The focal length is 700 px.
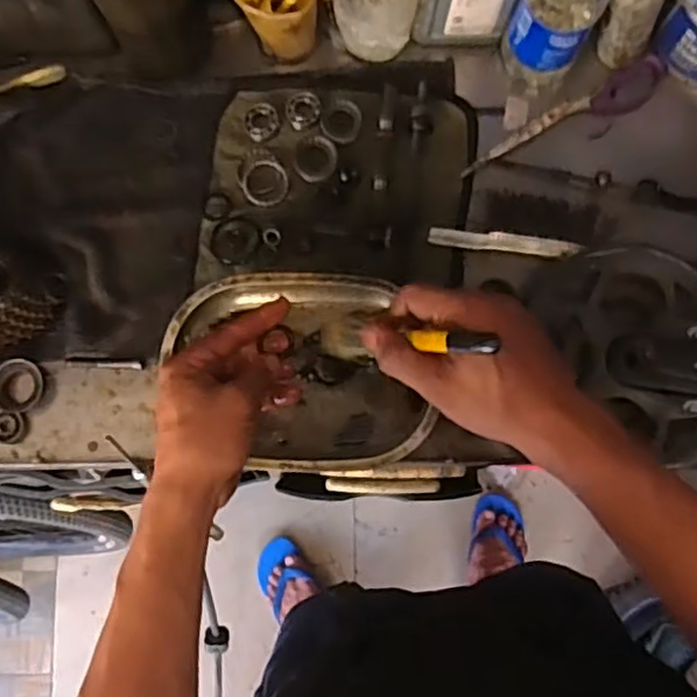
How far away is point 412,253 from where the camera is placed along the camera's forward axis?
0.61 m

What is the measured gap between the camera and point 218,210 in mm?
618

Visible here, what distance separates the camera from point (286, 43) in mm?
604

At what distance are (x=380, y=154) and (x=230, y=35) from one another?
0.19 m

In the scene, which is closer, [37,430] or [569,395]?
[569,395]

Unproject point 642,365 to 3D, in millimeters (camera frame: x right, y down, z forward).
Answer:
(224, 14, 545)

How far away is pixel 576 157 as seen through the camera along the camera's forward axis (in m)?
0.64

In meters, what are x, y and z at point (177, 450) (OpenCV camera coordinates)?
(-0.106, 0.064, 0.428)

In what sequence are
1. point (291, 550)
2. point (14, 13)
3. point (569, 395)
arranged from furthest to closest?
point (291, 550), point (14, 13), point (569, 395)

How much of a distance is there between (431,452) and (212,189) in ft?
0.97

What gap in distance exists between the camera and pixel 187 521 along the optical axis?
0.42 m

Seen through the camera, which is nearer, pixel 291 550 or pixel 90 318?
pixel 90 318

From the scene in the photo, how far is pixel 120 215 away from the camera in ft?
2.04

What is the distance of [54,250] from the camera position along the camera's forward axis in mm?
611

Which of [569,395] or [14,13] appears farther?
[14,13]

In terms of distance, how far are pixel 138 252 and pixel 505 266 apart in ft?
1.04

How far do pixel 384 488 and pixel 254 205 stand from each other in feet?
1.39

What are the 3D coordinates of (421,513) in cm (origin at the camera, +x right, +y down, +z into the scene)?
(14.2, 32.8, 137.8)

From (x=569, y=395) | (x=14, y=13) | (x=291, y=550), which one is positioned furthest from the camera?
(x=291, y=550)

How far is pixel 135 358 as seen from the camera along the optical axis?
0.60 m

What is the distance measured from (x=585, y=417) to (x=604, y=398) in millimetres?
141

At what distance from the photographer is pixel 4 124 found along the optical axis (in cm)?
62.5

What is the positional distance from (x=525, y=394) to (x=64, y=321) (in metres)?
0.40
